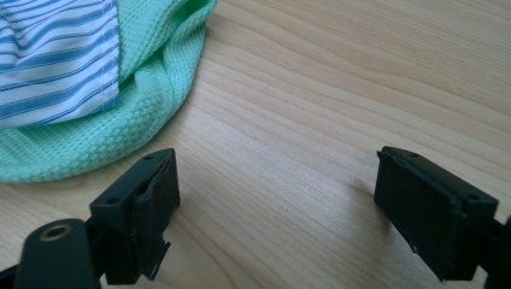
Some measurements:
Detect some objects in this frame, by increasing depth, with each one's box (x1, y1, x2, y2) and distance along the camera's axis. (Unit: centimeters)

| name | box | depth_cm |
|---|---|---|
| blue striped cloth | [0, 0, 119, 129] | 11.5 |
| green waffle towel | [0, 0, 216, 182] | 12.7 |

